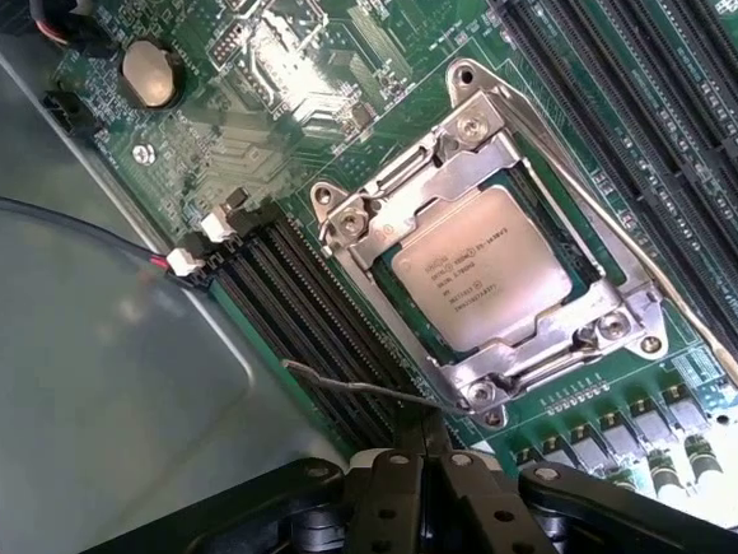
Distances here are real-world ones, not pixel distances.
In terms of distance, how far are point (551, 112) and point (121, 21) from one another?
0.466 ft

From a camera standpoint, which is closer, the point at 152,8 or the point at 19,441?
the point at 19,441

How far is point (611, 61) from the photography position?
0.409ft

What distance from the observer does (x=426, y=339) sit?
167 millimetres

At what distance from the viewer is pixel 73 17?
0.16m

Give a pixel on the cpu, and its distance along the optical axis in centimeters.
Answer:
[485, 271], 14.8 centimeters

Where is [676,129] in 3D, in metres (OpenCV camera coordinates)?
(0.078, -0.037, 0.125)

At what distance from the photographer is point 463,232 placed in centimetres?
14.6

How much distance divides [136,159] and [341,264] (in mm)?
87

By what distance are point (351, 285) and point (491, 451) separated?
0.08 metres

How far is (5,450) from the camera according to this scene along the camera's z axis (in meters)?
0.12

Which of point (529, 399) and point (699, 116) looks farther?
point (529, 399)

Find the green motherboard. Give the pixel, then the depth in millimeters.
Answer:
[292,120], 161 millimeters

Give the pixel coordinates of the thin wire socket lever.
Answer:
(360, 387)

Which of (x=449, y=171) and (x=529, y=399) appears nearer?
(x=449, y=171)

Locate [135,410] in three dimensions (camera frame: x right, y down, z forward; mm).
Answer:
(-69, 40, 149)

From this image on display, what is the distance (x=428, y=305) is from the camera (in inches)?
6.20

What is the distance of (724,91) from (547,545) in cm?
11.4

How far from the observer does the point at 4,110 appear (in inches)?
6.74

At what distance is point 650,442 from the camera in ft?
0.50

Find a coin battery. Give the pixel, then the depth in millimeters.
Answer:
[149, 71], 166 millimeters
